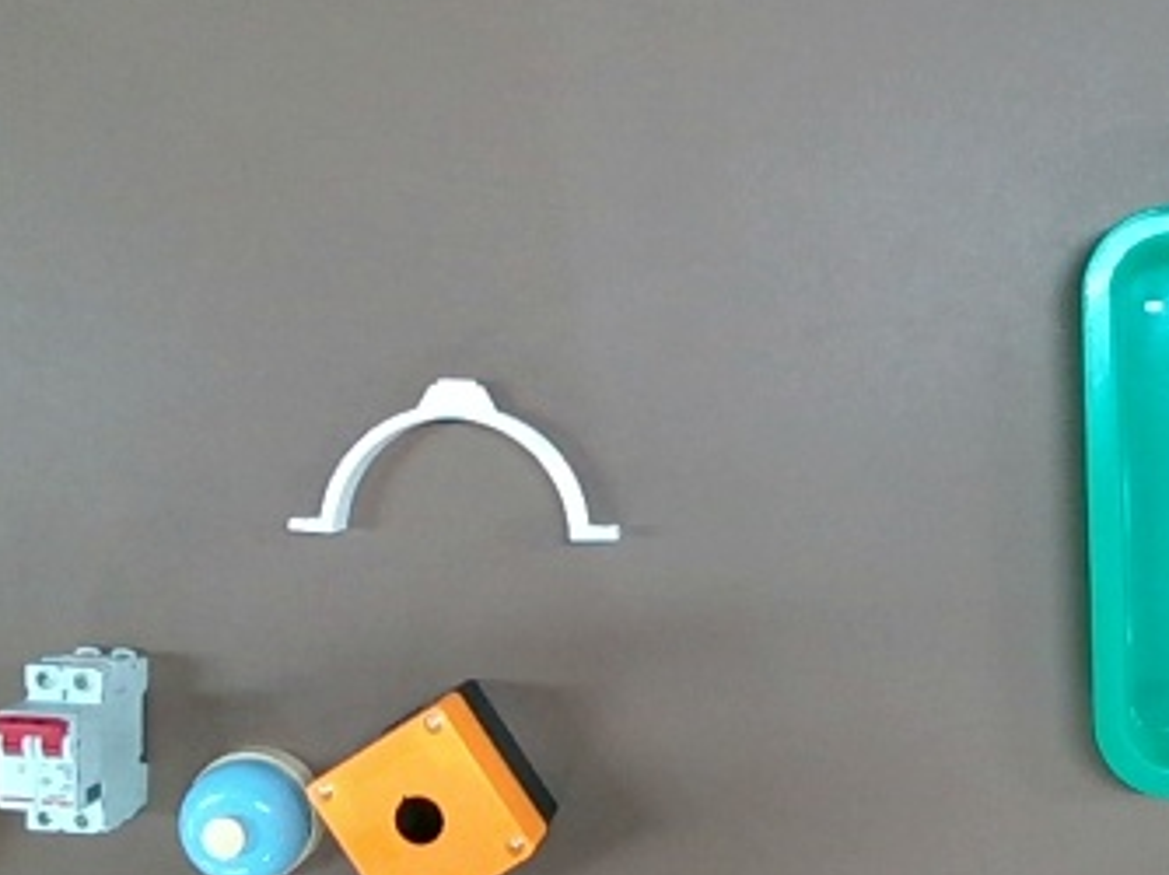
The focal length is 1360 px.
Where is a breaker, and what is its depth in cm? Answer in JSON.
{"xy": [68, 747], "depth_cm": 58.4}
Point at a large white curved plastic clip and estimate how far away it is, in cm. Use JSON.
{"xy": [449, 400], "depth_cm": 61.7}
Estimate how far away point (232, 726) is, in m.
0.649
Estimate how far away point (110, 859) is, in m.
0.658
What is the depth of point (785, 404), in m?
0.626
